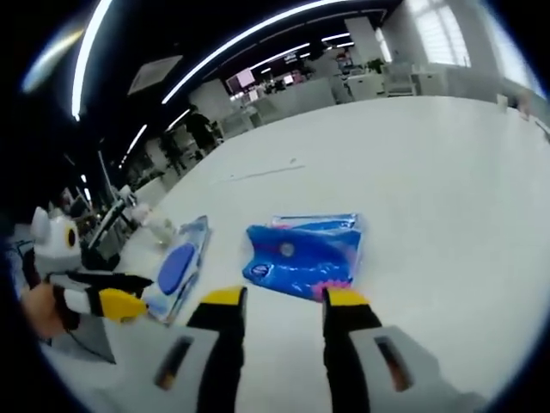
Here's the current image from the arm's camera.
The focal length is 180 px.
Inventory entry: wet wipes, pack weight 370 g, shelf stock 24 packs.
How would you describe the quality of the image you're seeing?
It's a slightly blurry fisheye view with dark, rounded corners.
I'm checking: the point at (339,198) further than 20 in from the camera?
no
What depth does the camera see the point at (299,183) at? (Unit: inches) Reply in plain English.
The range from the camera to the point at (299,183) is 13 in.
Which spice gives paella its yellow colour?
Saffron
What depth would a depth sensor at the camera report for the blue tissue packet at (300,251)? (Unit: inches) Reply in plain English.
The depth of the blue tissue packet at (300,251) is 8 in.
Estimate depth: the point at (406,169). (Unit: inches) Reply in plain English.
In this image, the depth of the point at (406,169) is roughly 10 in.
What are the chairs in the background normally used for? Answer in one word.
Sitting
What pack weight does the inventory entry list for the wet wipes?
370 g
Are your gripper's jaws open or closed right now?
Your question is easy to answer: my jaws are open, with a gap between them.
